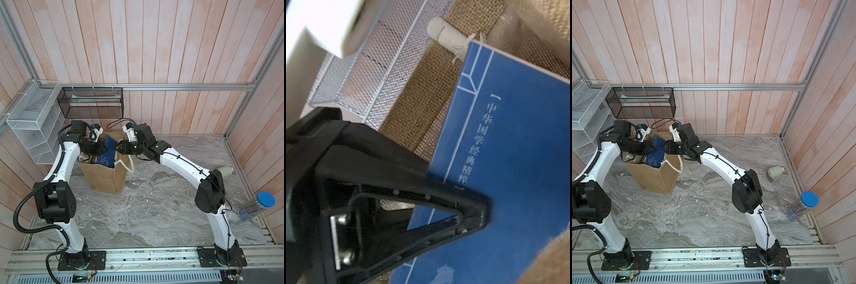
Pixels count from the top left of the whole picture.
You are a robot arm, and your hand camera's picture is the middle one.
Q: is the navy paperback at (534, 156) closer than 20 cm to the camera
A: yes
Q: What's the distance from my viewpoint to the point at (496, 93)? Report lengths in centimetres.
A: 12.9
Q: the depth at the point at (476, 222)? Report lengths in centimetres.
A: 13.6
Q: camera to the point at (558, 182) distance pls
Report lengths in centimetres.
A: 12.7
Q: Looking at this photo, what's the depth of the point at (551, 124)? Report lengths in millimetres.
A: 125
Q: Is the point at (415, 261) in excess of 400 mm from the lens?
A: no
